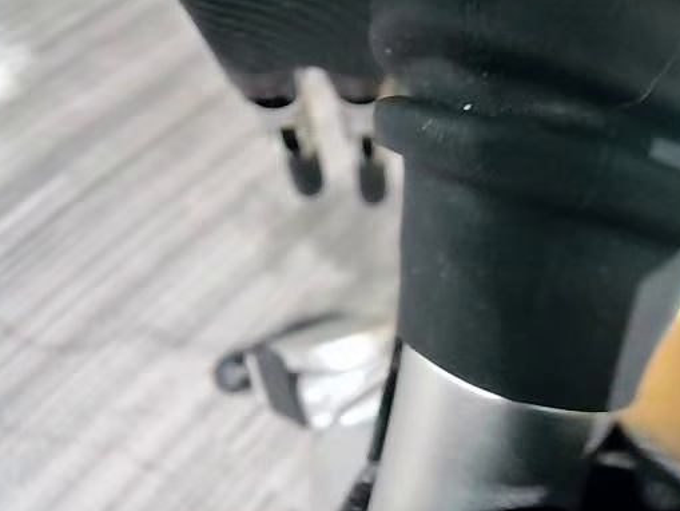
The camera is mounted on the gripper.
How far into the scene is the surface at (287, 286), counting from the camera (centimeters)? 54.4 centimeters
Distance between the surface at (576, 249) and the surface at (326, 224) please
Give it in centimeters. 51.1 centimeters
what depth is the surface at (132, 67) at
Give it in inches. 22.9 inches
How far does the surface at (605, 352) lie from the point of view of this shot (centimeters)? 6.7 centimeters
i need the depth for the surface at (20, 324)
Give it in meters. 0.498 meters
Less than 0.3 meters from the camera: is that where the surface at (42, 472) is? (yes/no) no
